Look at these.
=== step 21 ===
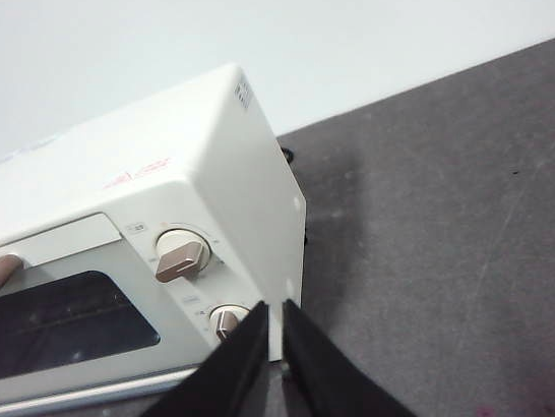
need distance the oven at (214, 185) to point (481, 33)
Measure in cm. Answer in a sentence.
The vector from the oven at (214, 185) to point (481, 33) has a length of 54.9 centimeters.
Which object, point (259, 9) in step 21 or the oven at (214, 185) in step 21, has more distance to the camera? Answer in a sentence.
Of point (259, 9) in step 21 and the oven at (214, 185) in step 21, the more distant from the viewpoint is point (259, 9) in step 21.
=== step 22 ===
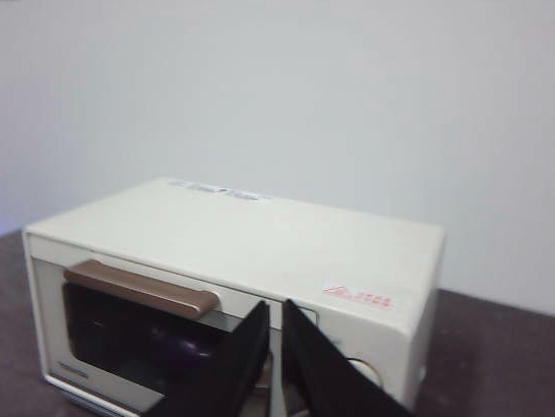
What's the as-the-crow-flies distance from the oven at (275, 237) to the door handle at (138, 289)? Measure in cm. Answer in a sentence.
The Euclidean distance from the oven at (275, 237) to the door handle at (138, 289) measures 13.3 centimeters.
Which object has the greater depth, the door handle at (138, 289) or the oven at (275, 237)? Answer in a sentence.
Ranking the door handle at (138, 289) and the oven at (275, 237) by depth, the farther comes out as the oven.
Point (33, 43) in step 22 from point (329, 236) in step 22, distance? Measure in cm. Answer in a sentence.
The actual distance between point (33, 43) in step 22 and point (329, 236) in step 22 is close to 83.6 centimeters.
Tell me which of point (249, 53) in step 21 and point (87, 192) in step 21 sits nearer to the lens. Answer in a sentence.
Of point (87, 192) in step 21 and point (249, 53) in step 21, the one nearer the lens is point (87, 192) in step 21.
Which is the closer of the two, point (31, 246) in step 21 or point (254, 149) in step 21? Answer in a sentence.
Out of point (31, 246) in step 21 and point (254, 149) in step 21, closest to the camera is point (31, 246) in step 21.
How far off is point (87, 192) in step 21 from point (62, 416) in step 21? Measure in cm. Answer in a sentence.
The distance of point (62, 416) in step 21 from point (87, 192) in step 21 is about 26.7 centimeters.
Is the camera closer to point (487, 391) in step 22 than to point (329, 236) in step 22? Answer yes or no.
No.
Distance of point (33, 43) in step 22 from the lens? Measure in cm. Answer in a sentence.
Point (33, 43) in step 22 lies at roughly 94.3 centimeters from the camera.
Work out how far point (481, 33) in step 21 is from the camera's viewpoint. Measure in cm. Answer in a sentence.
From the lens, point (481, 33) in step 21 is about 66.1 centimeters away.
